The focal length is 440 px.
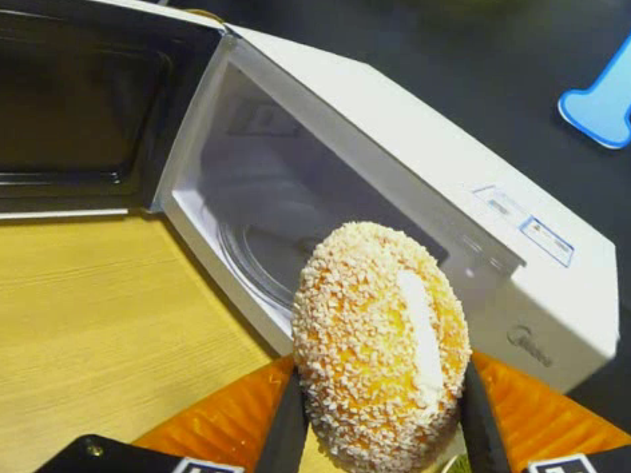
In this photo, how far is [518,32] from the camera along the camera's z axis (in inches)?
18.40

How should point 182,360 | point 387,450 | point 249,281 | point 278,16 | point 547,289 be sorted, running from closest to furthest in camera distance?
point 387,450, point 547,289, point 182,360, point 249,281, point 278,16

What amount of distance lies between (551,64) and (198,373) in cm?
57.6

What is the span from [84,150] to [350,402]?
1.236 feet

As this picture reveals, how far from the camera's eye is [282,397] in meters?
0.116

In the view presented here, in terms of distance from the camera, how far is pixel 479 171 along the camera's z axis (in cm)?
33.1

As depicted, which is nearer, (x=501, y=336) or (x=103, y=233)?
(x=501, y=336)

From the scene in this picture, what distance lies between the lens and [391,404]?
0.361ft

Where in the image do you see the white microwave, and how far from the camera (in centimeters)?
(459, 198), 24.8 centimeters

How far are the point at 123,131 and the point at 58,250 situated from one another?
0.492 ft

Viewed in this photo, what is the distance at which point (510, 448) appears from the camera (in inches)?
3.14

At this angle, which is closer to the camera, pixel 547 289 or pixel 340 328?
pixel 340 328

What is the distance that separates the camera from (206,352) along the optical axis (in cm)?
37.8

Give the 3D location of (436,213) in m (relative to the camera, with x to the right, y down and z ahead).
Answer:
(0.071, -0.015, 0.246)

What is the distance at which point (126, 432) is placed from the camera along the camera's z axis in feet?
0.904

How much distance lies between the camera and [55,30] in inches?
9.67

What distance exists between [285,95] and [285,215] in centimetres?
22.3

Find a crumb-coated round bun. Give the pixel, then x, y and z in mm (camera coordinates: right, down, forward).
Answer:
(379, 353), at (17, 38, 116)

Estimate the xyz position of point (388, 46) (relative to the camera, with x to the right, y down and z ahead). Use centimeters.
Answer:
(10.2, -32.0, 57.1)
